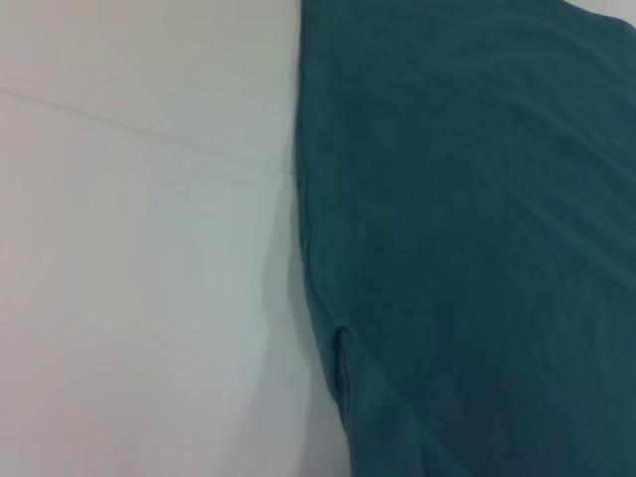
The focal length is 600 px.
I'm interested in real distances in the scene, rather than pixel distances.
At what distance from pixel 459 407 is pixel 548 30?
1.264ft

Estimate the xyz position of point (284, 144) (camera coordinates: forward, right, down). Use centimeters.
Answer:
(31.4, -1.4, -5.0)

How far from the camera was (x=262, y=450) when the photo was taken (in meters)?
0.214

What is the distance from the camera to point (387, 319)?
268mm

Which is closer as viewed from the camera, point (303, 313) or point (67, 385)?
point (67, 385)

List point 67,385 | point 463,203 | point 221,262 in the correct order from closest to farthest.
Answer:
point 67,385 < point 221,262 < point 463,203

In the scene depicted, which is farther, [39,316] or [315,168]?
[315,168]

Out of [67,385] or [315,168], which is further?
[315,168]

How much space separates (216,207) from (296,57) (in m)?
0.138

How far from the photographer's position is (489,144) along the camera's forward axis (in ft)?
1.257

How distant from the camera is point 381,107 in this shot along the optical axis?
0.363 m

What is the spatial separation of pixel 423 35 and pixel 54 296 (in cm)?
32.2

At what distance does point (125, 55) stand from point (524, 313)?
0.782 ft

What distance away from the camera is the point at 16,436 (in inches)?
7.44

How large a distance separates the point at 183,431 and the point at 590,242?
0.267 meters

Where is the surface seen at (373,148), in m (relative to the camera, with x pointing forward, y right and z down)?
(0.337, 0.034, -0.052)

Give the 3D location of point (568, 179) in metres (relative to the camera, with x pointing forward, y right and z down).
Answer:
(0.393, 0.166, -0.040)

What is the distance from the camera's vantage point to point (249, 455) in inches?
8.32

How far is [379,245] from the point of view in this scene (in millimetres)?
294

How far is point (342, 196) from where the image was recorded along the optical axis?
0.304 metres

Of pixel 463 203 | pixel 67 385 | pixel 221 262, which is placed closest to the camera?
pixel 67 385

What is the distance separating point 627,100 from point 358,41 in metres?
0.248

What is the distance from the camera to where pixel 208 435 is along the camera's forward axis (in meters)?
0.210
